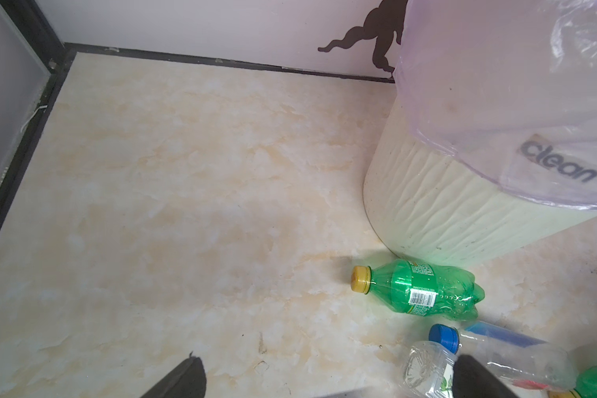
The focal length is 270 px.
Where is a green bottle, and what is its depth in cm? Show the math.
Pixel: (420, 288)
Edges: (351, 278), (483, 298)
Size in the image = sqrt((483 - 351)**2 + (298 - 278)**2) = 134 px
Actual size ~ 16.5 cm
Depth = focal length * actual size / size in the image = 270 * 16.5 / 134 = 33.2 cm
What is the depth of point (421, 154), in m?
0.253
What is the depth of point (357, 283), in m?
0.314
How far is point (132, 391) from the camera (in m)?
0.263
